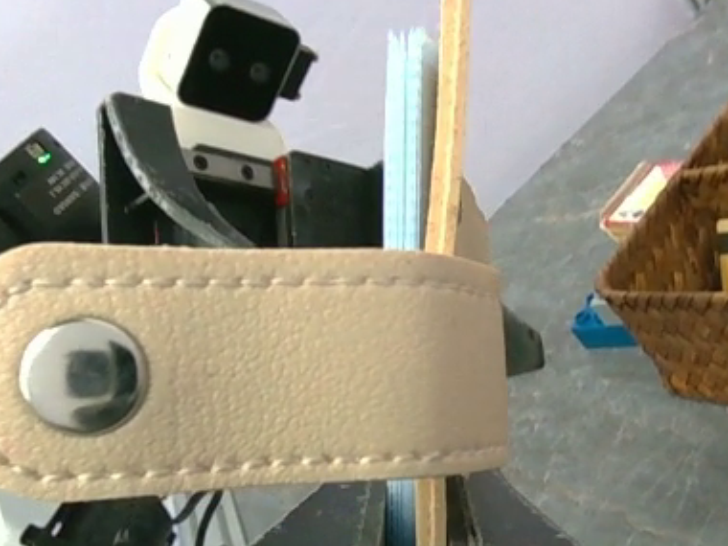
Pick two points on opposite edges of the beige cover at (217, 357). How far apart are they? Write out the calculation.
True span: about 2.1 cm
Edges: (204, 249), (234, 486)
Span in pixels = sqrt((234 - 204)^2 + (486 - 249)^2) = 239 px
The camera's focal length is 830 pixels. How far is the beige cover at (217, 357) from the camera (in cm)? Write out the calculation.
Depth = focal length * true span / span in pixels = 830 * 2.1 / 239 = 7.3 cm
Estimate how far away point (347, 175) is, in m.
0.340
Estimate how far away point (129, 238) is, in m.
0.265
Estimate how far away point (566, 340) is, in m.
0.564
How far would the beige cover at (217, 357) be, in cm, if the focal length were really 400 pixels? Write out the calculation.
Depth = focal length * true span / span in pixels = 400 * 2.1 / 239 = 3.5 cm
